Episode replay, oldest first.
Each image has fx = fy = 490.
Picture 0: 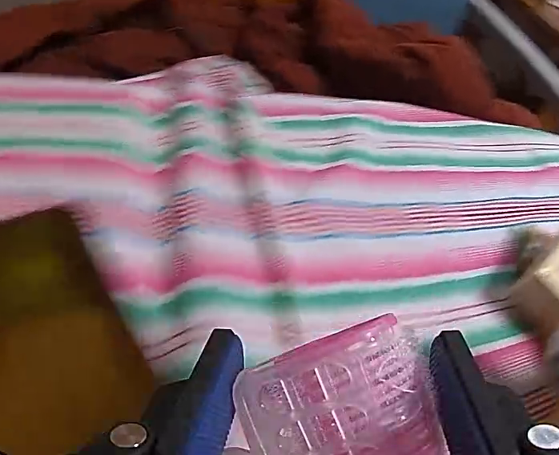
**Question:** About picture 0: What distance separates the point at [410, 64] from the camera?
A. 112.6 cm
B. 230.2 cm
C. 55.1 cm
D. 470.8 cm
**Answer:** C.

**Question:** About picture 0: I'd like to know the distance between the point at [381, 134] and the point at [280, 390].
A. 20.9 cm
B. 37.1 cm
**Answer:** B.

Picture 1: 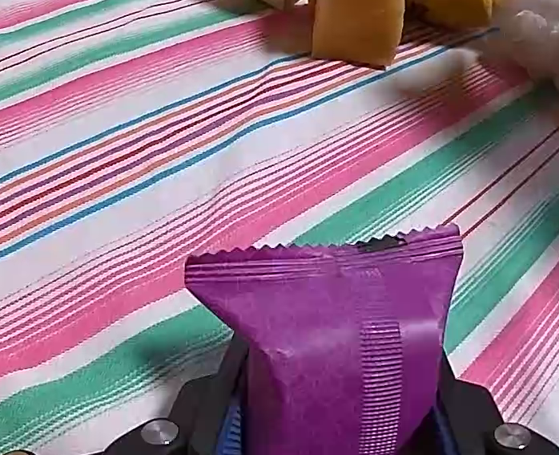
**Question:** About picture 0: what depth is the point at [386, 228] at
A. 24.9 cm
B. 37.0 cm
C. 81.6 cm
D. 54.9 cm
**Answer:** B.

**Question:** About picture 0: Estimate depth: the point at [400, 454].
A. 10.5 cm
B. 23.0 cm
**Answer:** A.

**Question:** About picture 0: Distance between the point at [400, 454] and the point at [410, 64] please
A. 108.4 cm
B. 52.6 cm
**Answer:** B.

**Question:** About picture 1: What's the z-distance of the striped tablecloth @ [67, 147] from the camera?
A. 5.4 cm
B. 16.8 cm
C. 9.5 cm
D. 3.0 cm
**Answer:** B.

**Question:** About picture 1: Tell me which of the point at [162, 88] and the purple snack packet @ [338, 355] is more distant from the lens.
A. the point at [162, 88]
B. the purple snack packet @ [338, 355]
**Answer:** A.

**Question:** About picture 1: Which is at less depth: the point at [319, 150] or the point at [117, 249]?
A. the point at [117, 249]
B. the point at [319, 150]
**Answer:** A.

